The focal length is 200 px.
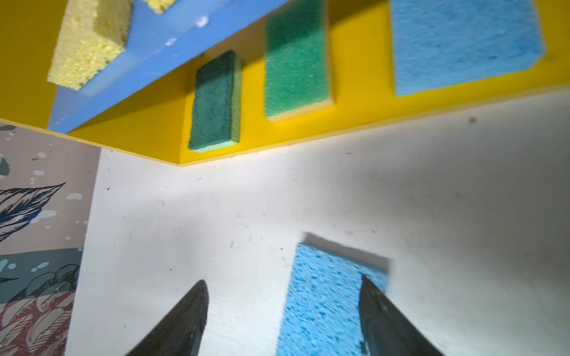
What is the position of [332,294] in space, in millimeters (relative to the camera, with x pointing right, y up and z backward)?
(41, -91, -165)

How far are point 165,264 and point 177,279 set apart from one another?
0.035 m

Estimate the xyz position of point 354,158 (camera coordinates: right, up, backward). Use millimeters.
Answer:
(67, 15, -186)

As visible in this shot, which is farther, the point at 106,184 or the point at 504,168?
the point at 106,184

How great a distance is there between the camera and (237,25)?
0.086 m

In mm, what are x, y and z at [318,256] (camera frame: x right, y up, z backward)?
(31, -66, -176)

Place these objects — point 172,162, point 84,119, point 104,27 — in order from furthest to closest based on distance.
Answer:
point 172,162
point 84,119
point 104,27

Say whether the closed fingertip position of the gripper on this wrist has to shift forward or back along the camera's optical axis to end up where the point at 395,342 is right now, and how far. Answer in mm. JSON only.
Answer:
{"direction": "back", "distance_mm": 30}

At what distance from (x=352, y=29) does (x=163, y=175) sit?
0.330m

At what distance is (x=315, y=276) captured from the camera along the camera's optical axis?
175 millimetres

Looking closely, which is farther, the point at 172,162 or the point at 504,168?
the point at 172,162

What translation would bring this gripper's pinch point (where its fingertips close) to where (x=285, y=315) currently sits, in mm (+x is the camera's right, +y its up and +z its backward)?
(1, -67, -86)

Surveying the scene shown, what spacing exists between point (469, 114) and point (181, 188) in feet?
1.112

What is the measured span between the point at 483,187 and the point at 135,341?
44.8 centimetres

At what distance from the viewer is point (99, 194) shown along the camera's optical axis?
44.7cm

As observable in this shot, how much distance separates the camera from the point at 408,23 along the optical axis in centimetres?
15.7

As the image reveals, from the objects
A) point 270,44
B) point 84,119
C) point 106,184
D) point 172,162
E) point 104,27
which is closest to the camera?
point 104,27

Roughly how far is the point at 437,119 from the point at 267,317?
0.747ft

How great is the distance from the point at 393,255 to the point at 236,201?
17.3 centimetres

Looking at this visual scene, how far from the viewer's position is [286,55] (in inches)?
8.06

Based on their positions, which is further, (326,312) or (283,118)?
(283,118)

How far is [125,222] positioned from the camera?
36.9cm

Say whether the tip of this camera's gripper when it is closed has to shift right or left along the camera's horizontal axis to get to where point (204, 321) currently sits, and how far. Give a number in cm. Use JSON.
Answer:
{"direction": "left", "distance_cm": 3.6}

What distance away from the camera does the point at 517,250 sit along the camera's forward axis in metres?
0.127

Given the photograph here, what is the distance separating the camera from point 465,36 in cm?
13.6

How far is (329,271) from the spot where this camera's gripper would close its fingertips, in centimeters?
8.7

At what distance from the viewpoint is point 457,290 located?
137mm
